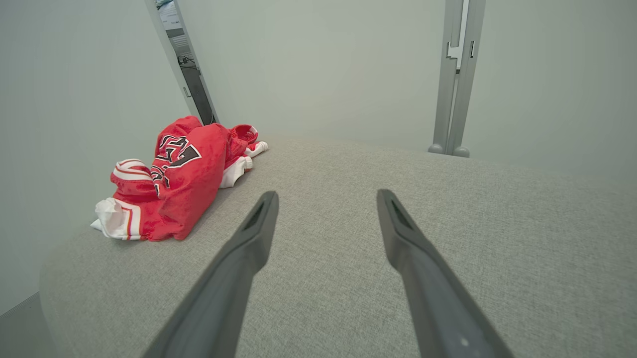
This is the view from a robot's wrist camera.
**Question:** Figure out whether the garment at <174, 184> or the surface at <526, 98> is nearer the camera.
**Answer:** garment at <174, 184>

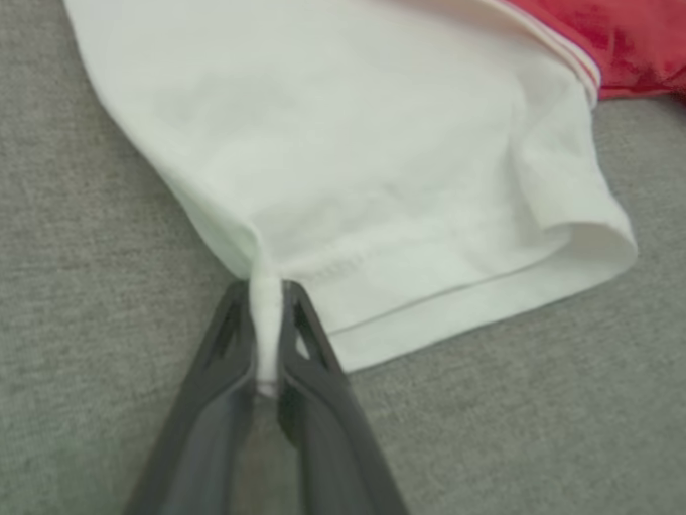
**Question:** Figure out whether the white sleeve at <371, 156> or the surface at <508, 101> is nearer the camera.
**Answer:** white sleeve at <371, 156>

